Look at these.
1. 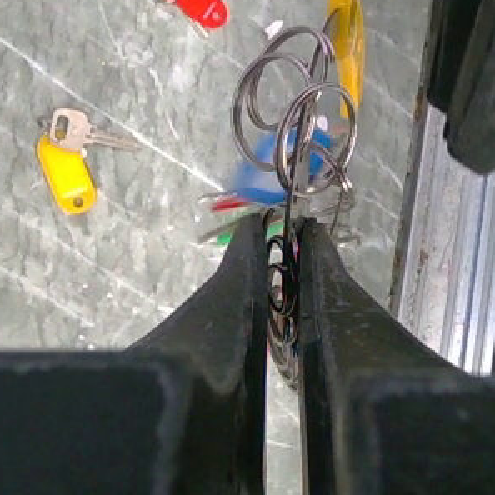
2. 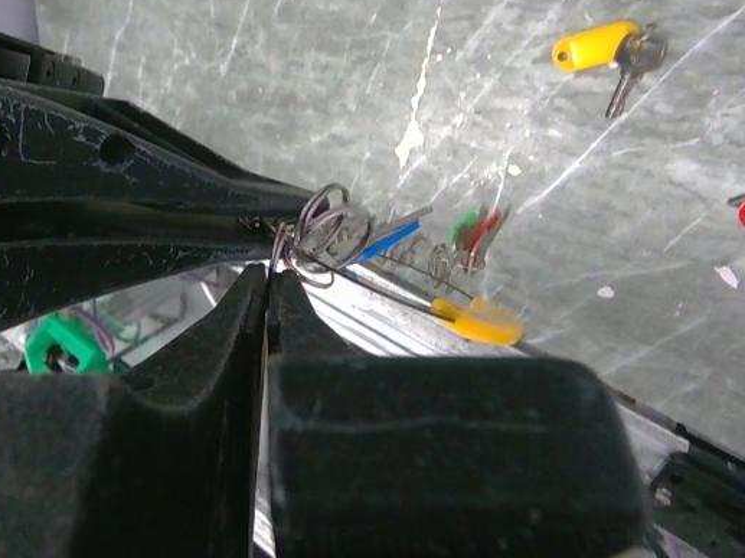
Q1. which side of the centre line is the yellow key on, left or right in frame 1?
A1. left

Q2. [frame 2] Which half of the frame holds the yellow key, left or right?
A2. right

